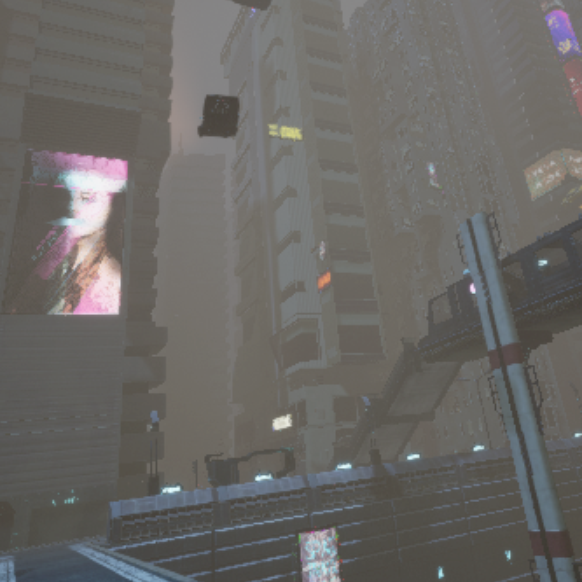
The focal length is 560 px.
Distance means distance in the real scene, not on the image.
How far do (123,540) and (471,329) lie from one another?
23081mm

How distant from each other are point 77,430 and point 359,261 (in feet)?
111

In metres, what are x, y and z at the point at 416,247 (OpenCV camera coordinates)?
(17.93, -6.56, 77.23)

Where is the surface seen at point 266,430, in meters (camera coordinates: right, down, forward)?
(-2.35, 15.61, 70.98)

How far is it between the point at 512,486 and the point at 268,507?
19406 mm

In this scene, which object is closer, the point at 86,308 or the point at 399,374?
the point at 399,374

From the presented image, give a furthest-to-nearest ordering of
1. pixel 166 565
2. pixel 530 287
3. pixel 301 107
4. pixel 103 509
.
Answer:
pixel 301 107, pixel 103 509, pixel 166 565, pixel 530 287

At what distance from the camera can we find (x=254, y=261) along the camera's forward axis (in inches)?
3124

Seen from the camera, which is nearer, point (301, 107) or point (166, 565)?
point (166, 565)

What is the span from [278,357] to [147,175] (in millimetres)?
26775

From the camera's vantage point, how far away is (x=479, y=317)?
3505cm

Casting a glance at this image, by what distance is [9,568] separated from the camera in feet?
92.0

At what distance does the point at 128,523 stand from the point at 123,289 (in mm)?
19718

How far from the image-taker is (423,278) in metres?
76.7

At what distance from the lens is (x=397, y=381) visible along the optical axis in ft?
146

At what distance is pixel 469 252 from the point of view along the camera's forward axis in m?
34.0

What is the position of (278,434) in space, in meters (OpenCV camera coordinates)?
(-0.86, 15.20, 67.22)

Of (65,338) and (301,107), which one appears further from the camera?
(301,107)

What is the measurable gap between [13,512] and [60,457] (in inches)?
158

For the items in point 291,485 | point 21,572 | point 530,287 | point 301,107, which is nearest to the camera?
point 21,572

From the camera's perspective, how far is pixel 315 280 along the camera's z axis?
65825mm

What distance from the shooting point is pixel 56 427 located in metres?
44.3

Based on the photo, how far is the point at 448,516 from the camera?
4146cm
